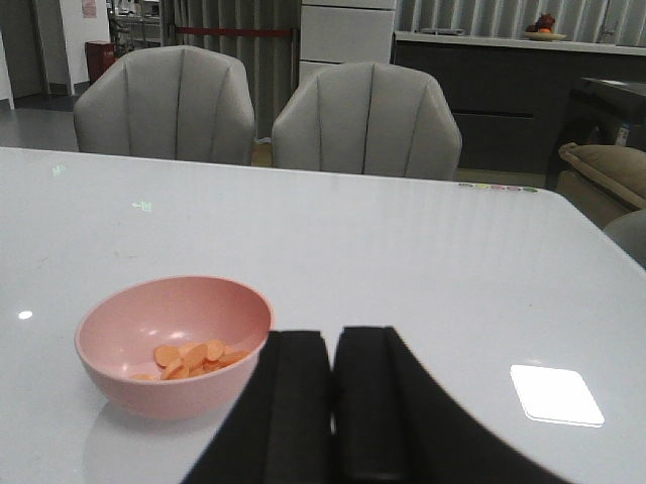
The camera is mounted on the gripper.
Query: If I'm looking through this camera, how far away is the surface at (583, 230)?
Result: 721 mm
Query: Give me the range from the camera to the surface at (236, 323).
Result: 410 mm
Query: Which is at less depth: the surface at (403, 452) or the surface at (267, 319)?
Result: the surface at (403, 452)
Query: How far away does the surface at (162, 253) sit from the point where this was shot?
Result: 579 mm
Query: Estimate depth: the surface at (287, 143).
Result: 1248 mm
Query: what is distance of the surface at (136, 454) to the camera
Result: 319 mm
